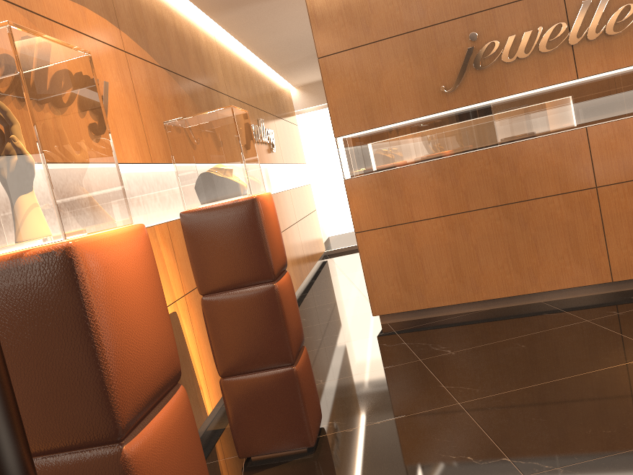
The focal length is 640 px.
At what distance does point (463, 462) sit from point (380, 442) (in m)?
0.57

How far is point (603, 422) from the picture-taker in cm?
325

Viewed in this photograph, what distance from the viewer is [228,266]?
354 cm

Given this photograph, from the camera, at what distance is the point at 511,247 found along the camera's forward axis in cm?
574

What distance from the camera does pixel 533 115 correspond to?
5532 mm

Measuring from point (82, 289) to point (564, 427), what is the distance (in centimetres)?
271

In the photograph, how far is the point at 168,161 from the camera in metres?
4.61

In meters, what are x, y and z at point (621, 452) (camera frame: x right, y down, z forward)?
(1.39, 0.98, 2.92)

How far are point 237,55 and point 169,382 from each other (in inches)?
264

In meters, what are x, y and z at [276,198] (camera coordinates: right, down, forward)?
(-0.53, -0.52, 8.58)

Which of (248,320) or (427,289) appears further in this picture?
(427,289)

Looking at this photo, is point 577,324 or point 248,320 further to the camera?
point 577,324

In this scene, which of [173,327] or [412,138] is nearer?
[173,327]

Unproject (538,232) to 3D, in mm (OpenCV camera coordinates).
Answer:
(1946, -47, 5654)

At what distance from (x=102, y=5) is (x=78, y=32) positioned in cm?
52

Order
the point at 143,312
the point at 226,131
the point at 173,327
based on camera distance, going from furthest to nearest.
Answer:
the point at 173,327, the point at 226,131, the point at 143,312

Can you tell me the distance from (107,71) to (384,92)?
275 centimetres

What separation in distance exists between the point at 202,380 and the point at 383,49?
3336 mm

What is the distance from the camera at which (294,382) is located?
3580 millimetres

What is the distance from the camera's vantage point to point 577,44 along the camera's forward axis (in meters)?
5.35

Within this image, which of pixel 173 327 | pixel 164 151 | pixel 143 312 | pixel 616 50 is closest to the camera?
pixel 143 312

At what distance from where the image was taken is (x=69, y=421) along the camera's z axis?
4.83 feet

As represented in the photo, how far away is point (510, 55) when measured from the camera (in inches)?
217
